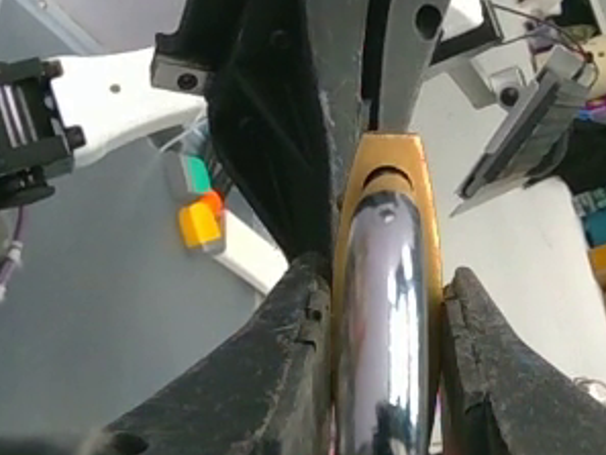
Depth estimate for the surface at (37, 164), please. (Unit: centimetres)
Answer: about 55.9 centimetres
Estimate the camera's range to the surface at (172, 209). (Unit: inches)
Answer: about 37.4 inches
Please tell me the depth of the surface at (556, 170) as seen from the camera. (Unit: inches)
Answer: about 106.7 inches
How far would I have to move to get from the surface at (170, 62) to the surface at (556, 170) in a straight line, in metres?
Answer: about 2.593 metres
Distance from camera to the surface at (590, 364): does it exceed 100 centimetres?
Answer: yep
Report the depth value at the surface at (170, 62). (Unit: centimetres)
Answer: about 26.2 centimetres
